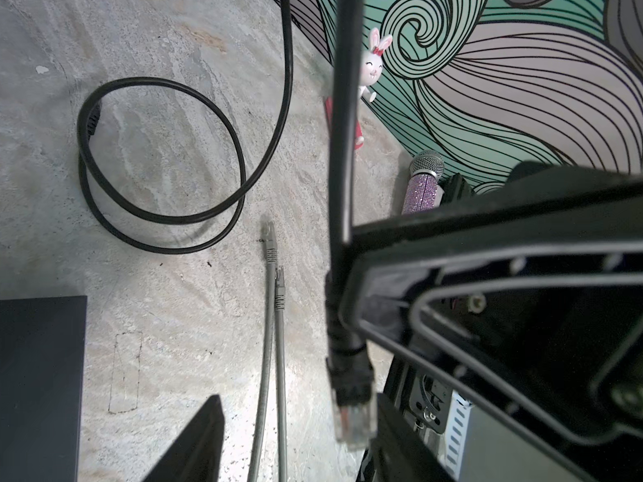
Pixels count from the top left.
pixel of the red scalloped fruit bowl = no red scalloped fruit bowl in view
